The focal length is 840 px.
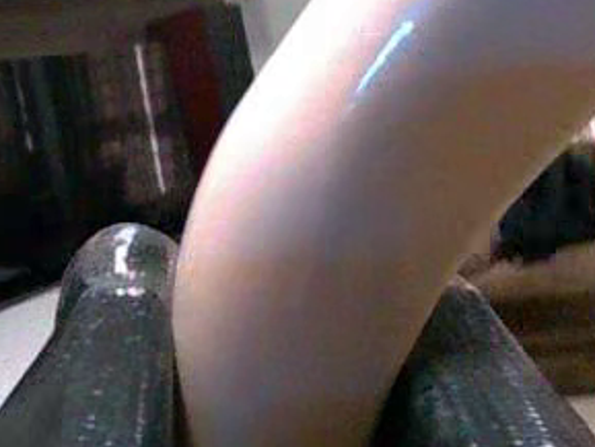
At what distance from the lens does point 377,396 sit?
0.226 feet

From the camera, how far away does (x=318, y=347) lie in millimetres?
65

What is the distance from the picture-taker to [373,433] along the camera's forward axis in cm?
7.1

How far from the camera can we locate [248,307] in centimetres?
6.5

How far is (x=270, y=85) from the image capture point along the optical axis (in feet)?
0.221

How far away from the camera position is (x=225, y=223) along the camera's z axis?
0.066 meters

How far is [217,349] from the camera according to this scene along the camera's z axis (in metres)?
0.067

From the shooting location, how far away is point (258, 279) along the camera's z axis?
0.064m
